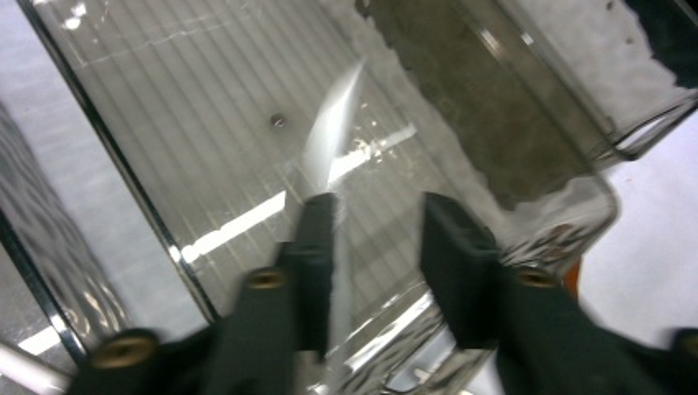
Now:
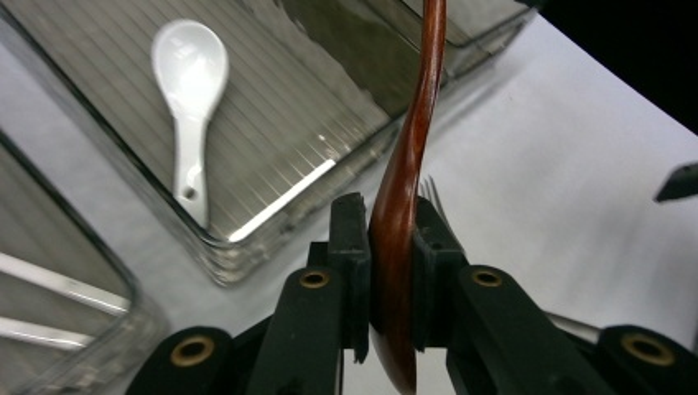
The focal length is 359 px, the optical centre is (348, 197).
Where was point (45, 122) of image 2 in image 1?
[98, 172]
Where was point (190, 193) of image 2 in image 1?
hidden
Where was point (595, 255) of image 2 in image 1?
out of view
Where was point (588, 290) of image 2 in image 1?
out of view
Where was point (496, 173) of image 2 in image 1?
[606, 282]
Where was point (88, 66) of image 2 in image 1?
[155, 98]
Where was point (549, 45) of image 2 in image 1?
hidden
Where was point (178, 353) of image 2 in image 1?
on the gripper
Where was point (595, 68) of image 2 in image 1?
out of view
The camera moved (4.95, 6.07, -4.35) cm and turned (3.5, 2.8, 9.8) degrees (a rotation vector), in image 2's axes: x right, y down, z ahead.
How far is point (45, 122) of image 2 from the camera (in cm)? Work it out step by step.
In image 1: (98, 172)
Lens distortion: small
Without the rotation = (98, 172) rotated by (-3.5, -2.8, -9.8) degrees = (72, 239)
Parallax in y = 239 − 122 = 117 px
Pixels from centre = 239 − 197 = 42 px
Depth = (focal length × move down − pixels from centre × move ahead) / parallax = (359 × 6.07 − 42 × (-4.35)) / 117 = (2179.13 − (-182.7)) / 117 = 2361.83 / 117 = 20.2 cm
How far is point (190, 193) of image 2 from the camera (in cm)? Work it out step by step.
In image 1: hidden, so can't triangulate
Depth by eye ≈ 19.4 cm
